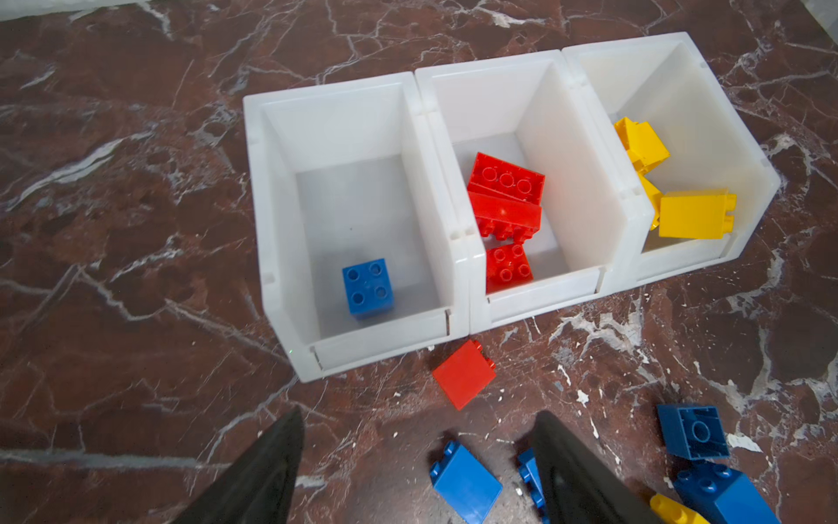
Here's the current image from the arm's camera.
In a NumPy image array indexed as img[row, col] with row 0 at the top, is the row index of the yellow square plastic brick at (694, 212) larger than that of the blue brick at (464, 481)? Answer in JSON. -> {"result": "no"}
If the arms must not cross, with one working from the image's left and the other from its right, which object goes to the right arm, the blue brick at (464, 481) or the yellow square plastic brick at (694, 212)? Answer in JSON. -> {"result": "the yellow square plastic brick"}
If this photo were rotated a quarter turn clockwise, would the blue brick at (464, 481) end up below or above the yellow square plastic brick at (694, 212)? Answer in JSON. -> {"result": "above"}
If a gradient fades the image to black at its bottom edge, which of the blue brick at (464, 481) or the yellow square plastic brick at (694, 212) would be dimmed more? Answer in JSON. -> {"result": "the blue brick"}
